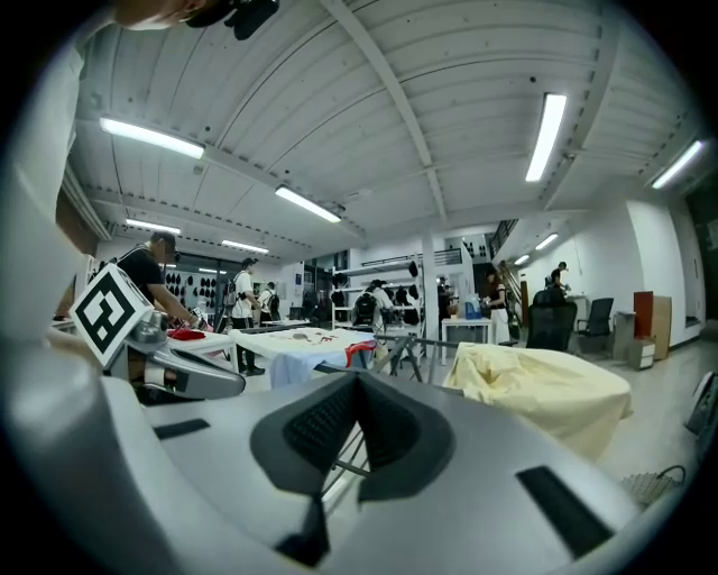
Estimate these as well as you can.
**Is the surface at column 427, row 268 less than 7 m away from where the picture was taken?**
yes

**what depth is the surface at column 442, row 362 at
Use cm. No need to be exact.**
259

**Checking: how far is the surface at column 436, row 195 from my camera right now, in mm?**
2344

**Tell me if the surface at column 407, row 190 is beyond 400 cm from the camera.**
no

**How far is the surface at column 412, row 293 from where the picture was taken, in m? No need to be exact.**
2.85

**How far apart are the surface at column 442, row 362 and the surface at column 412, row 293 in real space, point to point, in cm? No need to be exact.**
129

